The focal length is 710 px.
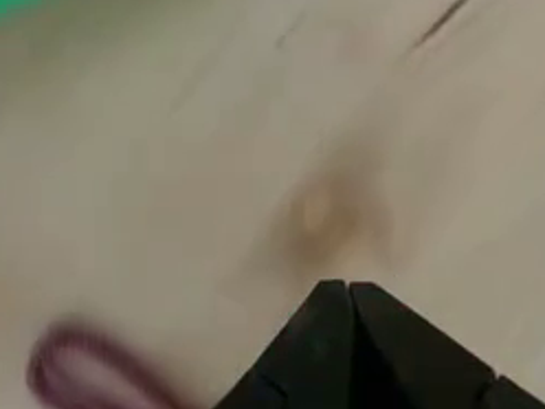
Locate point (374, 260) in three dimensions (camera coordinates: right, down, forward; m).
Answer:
(0.034, 0.019, 0.242)

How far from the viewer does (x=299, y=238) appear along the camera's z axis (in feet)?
0.787

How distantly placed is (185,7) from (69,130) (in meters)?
0.055

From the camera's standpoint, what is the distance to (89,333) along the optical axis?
23.8cm

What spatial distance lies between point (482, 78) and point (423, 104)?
22 millimetres

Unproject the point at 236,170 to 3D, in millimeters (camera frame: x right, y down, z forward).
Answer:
(-12, -11, 236)

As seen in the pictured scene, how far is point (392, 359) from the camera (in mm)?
77

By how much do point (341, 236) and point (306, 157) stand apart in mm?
29

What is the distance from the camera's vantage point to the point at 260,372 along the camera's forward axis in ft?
0.241

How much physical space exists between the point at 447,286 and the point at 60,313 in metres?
0.131

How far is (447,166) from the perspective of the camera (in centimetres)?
24.0

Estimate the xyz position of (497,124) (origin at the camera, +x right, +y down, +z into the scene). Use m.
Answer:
(0.075, -0.027, 0.239)

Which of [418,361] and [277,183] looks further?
[277,183]

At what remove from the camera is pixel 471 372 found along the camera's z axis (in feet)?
0.241

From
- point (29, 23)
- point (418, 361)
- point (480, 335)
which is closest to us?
point (418, 361)

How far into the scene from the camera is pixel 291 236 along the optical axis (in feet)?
0.786

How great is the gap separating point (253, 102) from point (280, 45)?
20mm

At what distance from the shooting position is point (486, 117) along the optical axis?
0.784ft

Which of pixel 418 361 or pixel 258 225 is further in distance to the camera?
pixel 258 225

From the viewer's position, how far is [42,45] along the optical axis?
22.7 cm

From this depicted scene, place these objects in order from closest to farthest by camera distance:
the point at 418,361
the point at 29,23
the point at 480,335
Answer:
the point at 418,361 → the point at 29,23 → the point at 480,335

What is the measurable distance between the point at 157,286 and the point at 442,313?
3.85 inches
